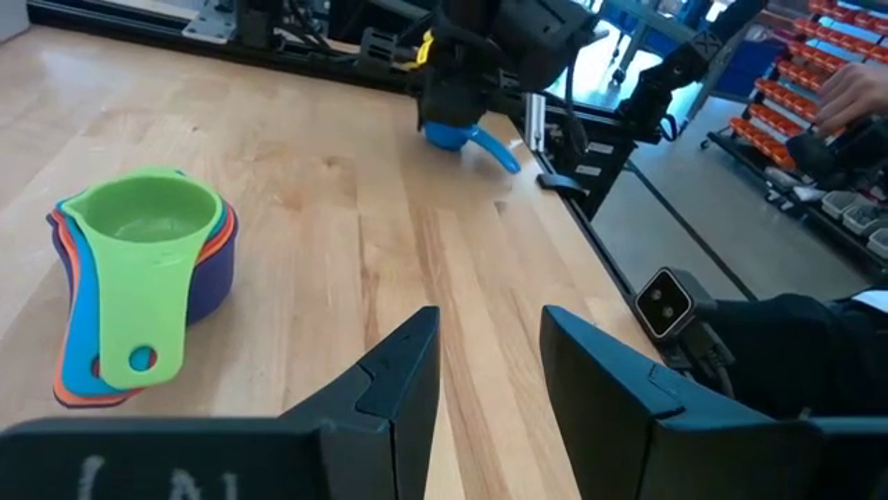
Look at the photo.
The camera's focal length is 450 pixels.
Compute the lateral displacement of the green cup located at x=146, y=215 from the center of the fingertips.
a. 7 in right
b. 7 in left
b.

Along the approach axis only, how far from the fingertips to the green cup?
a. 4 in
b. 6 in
b.

